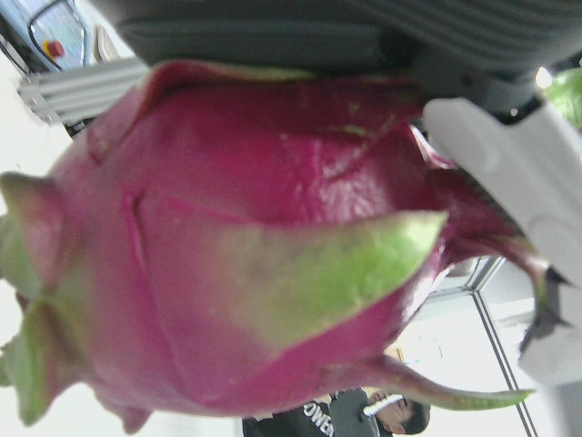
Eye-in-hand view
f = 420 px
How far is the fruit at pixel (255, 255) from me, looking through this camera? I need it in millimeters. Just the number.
87

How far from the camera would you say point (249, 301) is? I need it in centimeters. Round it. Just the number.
9

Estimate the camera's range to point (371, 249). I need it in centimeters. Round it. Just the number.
8

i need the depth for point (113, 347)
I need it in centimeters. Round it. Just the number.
9

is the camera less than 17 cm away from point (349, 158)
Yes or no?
Yes.

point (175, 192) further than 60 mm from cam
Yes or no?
Yes.

